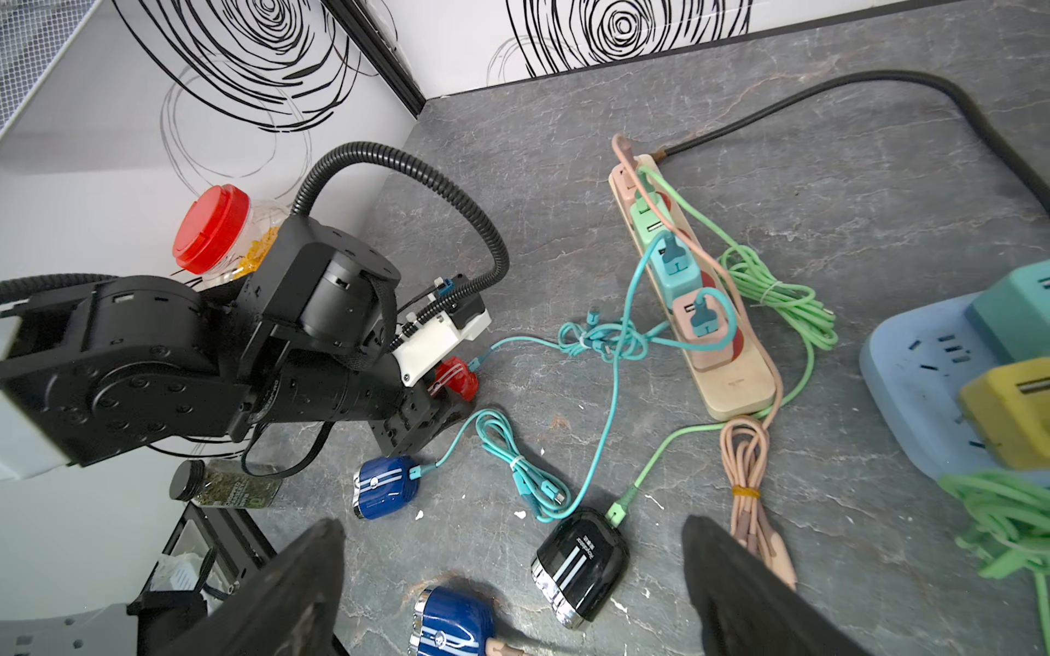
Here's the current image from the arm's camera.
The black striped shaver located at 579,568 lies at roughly 10.4 in from the camera.
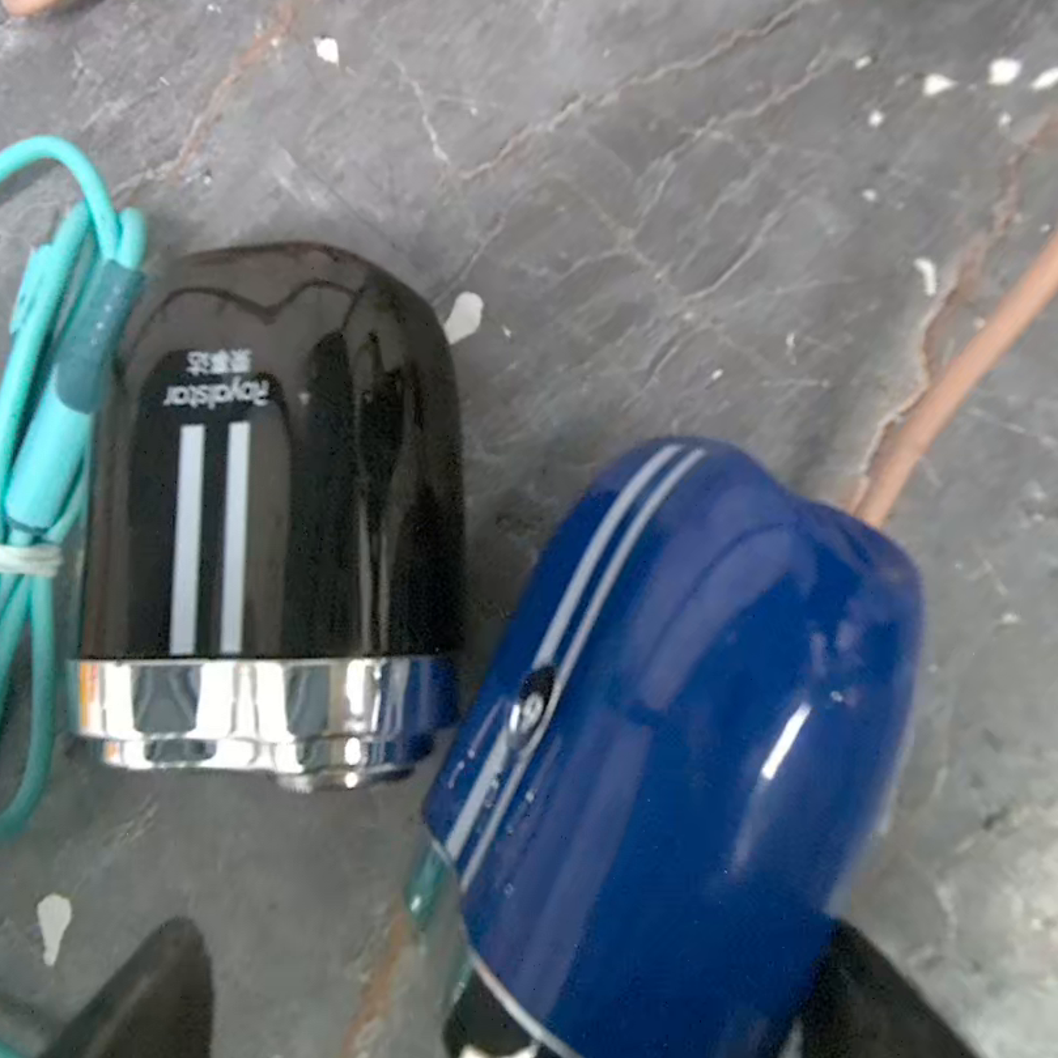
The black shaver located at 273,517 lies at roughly 4.4 in from the camera.
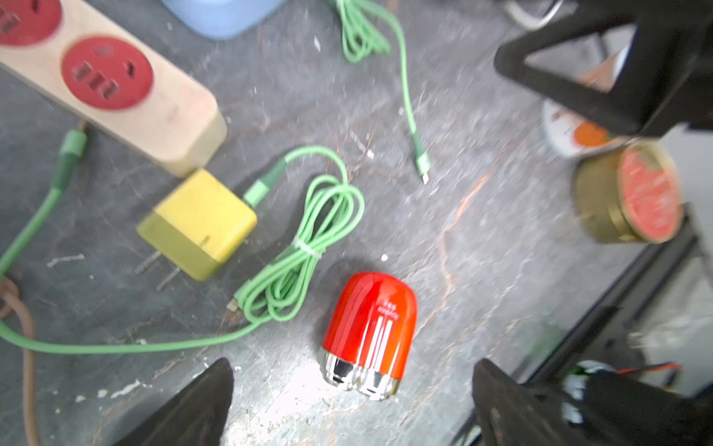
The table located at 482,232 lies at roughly 8.9 in from the camera.
